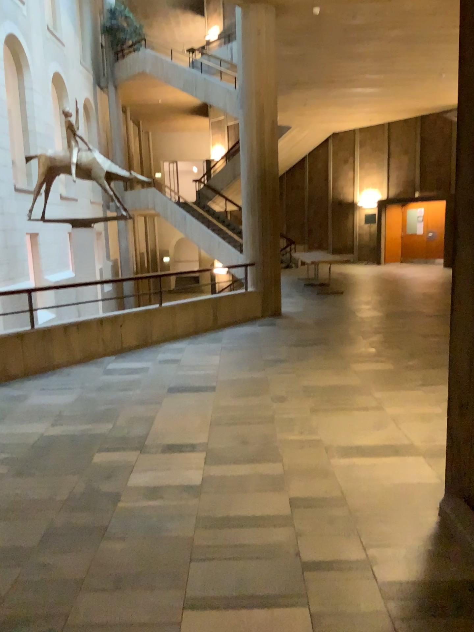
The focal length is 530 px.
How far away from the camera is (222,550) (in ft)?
8.08

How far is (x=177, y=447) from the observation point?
3648mm

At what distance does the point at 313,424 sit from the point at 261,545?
1.58 m

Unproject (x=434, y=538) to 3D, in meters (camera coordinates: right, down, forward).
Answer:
(0.93, 1.07, 2.50)

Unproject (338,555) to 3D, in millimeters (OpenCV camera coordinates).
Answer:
(459, 1105, 2406)

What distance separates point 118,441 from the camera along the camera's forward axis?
376 centimetres

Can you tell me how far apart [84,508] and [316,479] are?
133 cm

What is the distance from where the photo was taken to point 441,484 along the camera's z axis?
2.96 metres

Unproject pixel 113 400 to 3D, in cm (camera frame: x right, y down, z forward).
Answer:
(-111, 76, 468)

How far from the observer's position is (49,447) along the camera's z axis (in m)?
3.71

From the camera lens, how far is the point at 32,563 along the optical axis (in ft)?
7.93

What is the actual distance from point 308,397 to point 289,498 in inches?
68.9

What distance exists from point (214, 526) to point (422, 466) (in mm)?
1386

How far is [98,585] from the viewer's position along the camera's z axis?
7.41 feet

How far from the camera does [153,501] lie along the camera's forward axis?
2.94m

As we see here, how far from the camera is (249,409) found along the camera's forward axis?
434 cm
